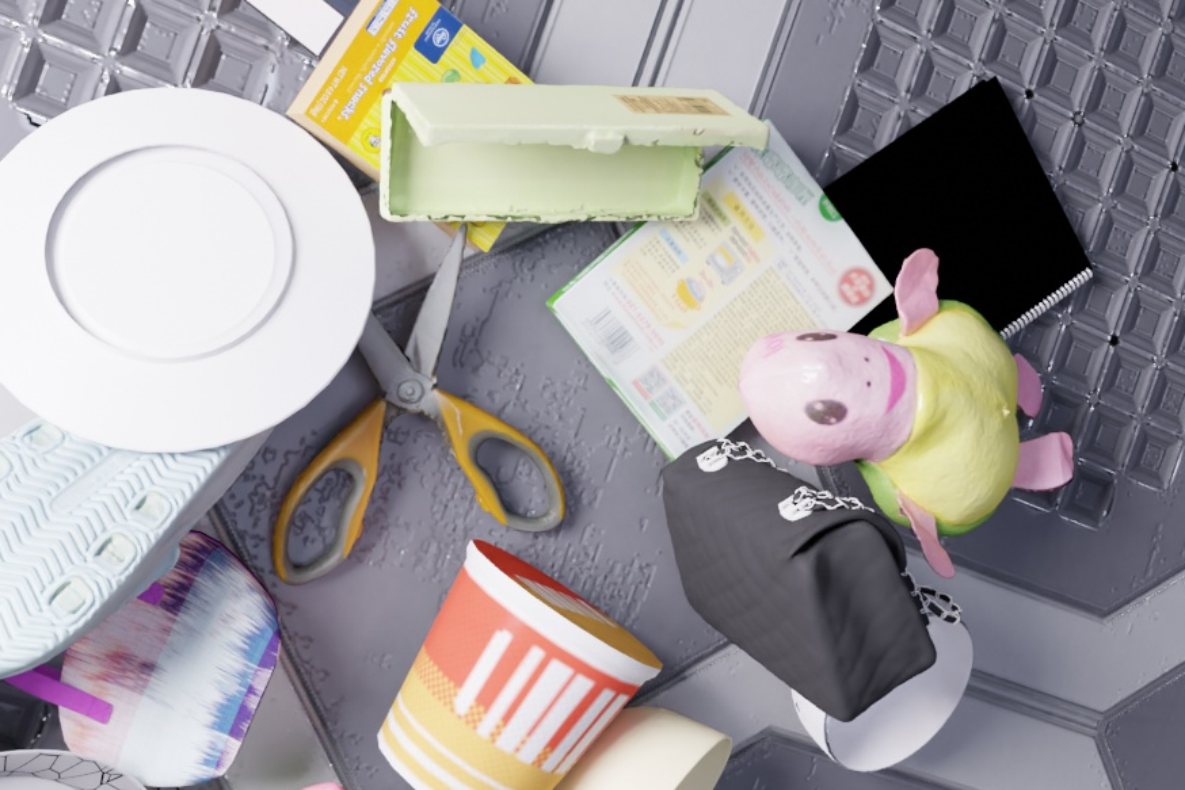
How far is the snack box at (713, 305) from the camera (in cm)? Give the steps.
Opposite edges: (612, 389), (833, 204)
Physical size ≈ 17.1 cm
Size in the image = √((833 − 612)² + (389 − 204)²) = 288 px
Focal length ≈ 1240 px
Distance = focal length × physical size / size in the image = 1240 × 17.1 / 288 = 73.6 cm
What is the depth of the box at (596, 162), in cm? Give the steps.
Opposite edges: (381, 147), (765, 147)
Physical size ≈ 20.2 cm
Size in the image = 765 − 381 = 384 px
Distance = focal length × physical size / size in the image = 1240 × 20.2 / 384 = 65.2 cm
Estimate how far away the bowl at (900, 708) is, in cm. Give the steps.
Opposite edges: (805, 730), (971, 640)
Physical size ≈ 11.7 cm
Size in the image = √((971 − 805)² + (730 − 640)²) = 189 px
Distance = focal length × physical size / size in the image = 1240 × 11.7 / 189 = 76.8 cm
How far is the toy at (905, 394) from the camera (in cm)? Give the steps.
Opposite edges: (761, 338), (952, 576)
Physical size ≈ 17.9 cm
Size in the image = √((952 − 761)² + (576 − 338)²) = 305 px
Distance = focal length × physical size / size in the image = 1240 × 17.9 / 305 = 72.8 cm
